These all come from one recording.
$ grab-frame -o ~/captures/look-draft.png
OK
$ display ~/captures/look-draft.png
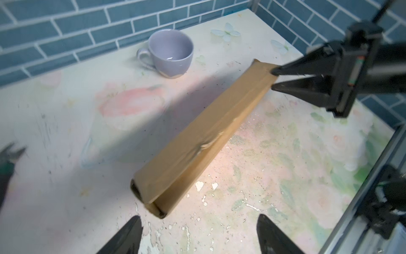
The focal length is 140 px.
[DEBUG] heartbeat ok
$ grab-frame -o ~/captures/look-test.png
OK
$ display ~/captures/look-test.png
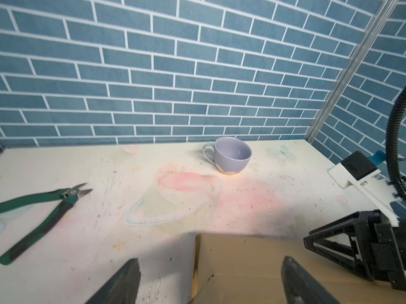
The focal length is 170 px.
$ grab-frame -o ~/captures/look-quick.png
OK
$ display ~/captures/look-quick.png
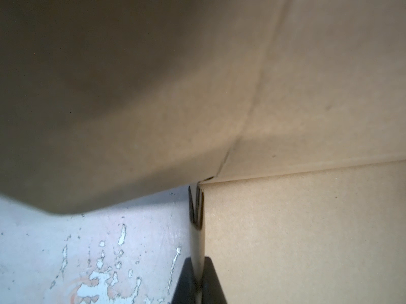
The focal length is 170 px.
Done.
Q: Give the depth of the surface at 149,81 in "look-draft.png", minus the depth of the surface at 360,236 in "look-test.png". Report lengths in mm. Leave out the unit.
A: 220
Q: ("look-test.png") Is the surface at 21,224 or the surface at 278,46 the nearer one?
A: surface at 21,224
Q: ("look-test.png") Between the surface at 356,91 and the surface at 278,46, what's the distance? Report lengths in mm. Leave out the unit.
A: 421
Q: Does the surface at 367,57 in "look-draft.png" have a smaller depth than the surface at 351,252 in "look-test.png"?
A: yep
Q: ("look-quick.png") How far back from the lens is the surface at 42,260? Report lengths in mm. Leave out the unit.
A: 118
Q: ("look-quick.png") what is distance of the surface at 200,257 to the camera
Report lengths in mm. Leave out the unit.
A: 126
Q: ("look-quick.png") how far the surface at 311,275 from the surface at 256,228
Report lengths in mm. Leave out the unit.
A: 73
